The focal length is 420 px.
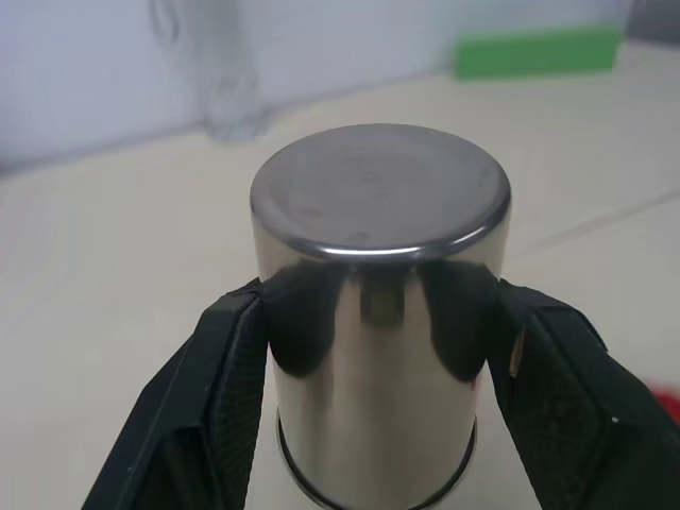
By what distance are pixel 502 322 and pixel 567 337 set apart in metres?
0.015

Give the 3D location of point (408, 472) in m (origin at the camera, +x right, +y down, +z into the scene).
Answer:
(0.015, 0.048, 0.092)

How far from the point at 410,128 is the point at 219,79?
1.315ft

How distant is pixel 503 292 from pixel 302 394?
47 mm

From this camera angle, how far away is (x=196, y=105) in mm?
461

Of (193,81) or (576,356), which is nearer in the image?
(576,356)

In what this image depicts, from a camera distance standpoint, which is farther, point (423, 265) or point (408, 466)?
point (408, 466)

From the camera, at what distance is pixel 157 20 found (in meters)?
0.409

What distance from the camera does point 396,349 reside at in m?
0.076

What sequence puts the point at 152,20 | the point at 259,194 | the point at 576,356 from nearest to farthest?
the point at 576,356 → the point at 259,194 → the point at 152,20

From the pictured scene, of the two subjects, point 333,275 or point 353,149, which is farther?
point 353,149

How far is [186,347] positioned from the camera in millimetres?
70

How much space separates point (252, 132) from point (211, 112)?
49mm

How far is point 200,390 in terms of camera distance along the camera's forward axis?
6.2cm

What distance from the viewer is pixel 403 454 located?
90 millimetres

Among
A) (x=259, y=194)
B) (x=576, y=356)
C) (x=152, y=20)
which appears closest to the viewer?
(x=576, y=356)

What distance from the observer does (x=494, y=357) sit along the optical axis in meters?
0.086

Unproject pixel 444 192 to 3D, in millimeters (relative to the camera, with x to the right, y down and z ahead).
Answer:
(20, -13, 82)

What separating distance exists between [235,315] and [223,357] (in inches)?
0.47

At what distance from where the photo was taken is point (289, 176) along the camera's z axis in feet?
0.299

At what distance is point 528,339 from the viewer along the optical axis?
72mm

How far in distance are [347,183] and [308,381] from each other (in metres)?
0.042

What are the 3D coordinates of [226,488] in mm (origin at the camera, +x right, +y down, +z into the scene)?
(-18, 37, 66)
